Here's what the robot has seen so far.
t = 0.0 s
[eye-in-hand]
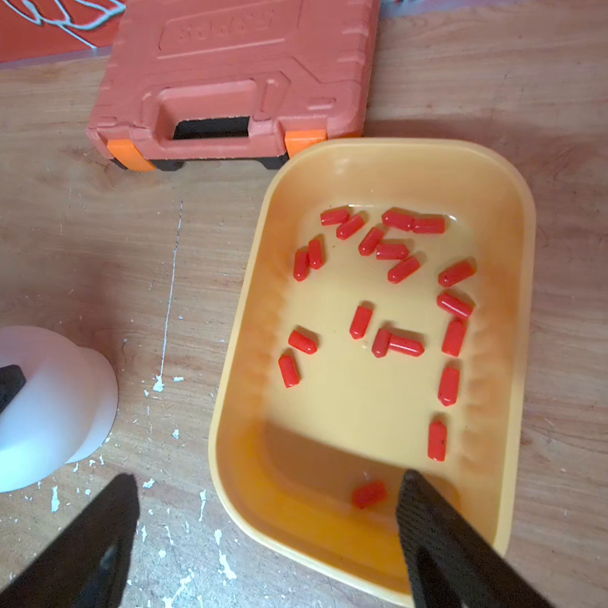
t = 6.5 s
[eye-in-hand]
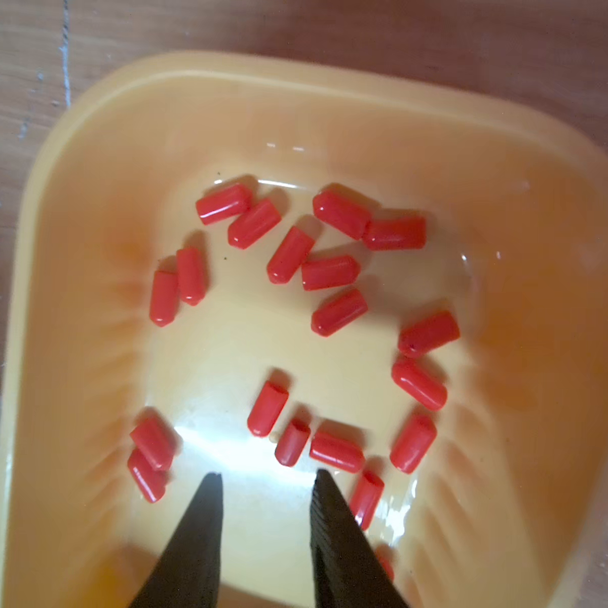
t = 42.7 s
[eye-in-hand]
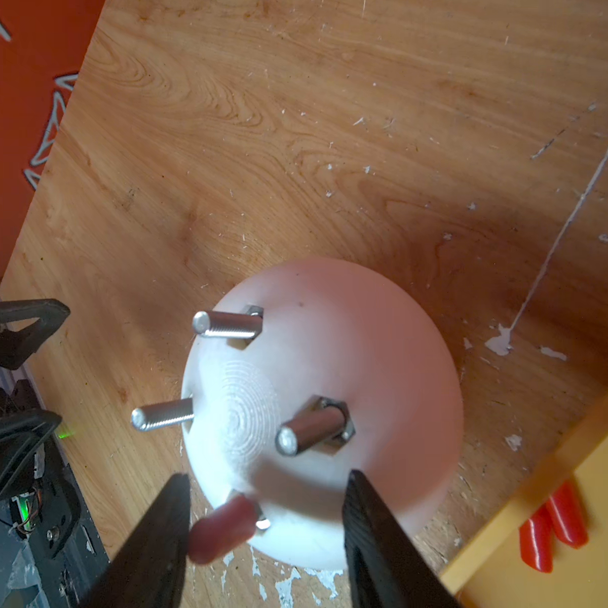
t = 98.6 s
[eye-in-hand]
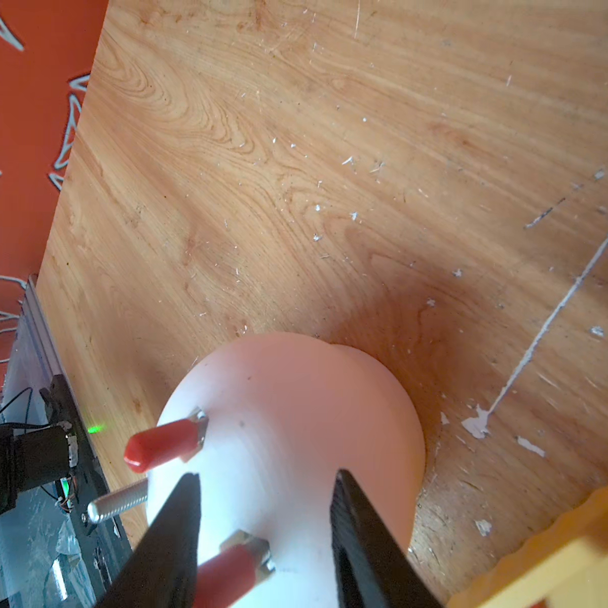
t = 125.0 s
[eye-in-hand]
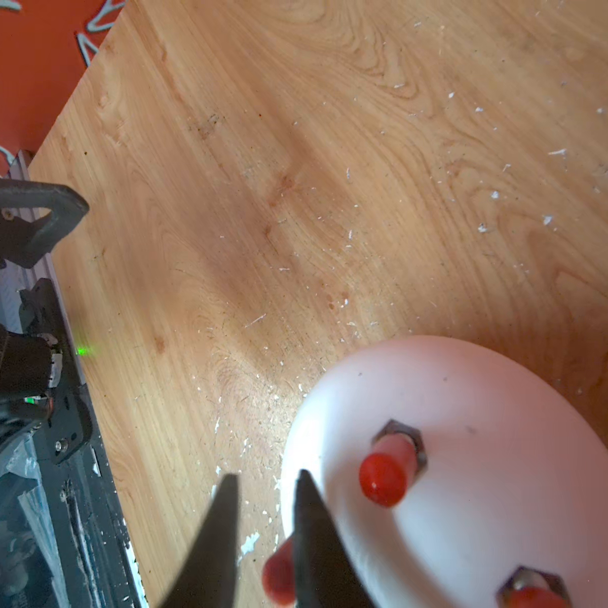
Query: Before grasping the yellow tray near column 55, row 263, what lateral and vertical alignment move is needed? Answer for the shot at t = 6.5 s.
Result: 69 mm to the left, then 48 mm up
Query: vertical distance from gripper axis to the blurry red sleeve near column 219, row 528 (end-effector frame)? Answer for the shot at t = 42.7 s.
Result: 7 mm down
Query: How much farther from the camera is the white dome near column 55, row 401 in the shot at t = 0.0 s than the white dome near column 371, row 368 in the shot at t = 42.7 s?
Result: 146 mm
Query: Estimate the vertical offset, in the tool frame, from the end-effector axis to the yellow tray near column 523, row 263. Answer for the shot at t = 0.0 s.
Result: 18 mm up
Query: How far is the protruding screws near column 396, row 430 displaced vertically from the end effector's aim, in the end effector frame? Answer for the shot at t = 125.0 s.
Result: 11 mm up
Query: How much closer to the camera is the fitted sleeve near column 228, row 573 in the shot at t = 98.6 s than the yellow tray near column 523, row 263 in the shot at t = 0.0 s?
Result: 98 mm
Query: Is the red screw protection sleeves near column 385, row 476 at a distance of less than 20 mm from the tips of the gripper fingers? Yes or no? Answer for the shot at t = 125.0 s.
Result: No
